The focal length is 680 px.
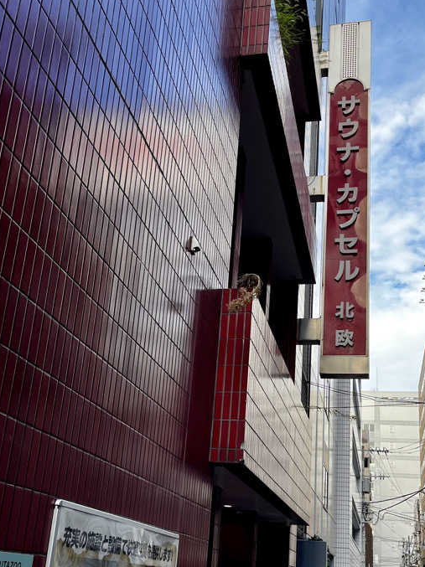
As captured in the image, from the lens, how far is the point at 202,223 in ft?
24.9

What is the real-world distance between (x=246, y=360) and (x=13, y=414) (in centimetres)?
417

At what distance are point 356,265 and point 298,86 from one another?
4.37 meters

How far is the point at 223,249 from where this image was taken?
8.64m

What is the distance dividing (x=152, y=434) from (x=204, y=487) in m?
1.89

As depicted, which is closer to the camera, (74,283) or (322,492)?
(74,283)

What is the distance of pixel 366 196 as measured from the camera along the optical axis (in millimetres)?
13980

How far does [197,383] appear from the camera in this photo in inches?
276

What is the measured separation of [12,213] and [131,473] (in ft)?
8.11

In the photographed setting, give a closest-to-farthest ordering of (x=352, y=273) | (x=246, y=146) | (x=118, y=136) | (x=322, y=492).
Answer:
(x=118, y=136) → (x=246, y=146) → (x=352, y=273) → (x=322, y=492)

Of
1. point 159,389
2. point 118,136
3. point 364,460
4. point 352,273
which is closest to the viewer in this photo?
point 118,136

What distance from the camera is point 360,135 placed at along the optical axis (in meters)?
14.4

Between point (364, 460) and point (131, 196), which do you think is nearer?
point (131, 196)

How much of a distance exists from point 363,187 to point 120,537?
10728 mm

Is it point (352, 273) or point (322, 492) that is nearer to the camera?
point (352, 273)

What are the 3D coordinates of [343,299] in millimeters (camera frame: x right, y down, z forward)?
(2578, 319, 13397)

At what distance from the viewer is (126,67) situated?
5176mm

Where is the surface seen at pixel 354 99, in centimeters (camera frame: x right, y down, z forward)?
(304, -393, 1496)

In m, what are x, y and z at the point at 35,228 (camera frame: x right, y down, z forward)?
(-0.95, -0.29, 3.72)

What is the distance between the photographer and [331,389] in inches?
1084

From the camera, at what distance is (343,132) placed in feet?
47.9

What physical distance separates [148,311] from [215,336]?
2.11 metres

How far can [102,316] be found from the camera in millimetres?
4623
